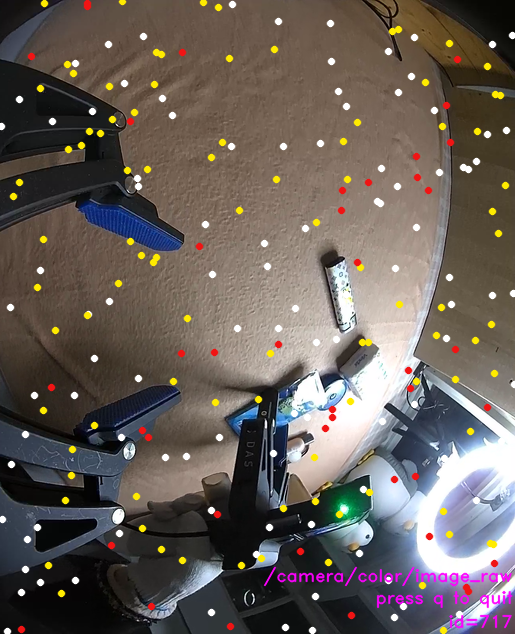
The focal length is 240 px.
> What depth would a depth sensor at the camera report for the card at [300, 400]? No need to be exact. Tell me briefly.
Maybe 262 mm.
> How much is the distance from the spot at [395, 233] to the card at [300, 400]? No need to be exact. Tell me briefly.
I get 240 mm.
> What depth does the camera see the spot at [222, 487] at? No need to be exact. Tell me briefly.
I'd estimate 203 mm.
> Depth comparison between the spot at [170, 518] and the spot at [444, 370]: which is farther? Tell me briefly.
The spot at [444, 370] is further away.
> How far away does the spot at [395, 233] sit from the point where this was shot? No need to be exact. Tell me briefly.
It's 256 mm away.
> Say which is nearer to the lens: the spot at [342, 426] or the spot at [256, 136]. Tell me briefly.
The spot at [256, 136] is closest.
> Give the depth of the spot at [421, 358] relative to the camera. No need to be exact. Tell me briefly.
Estimated at 389 mm.
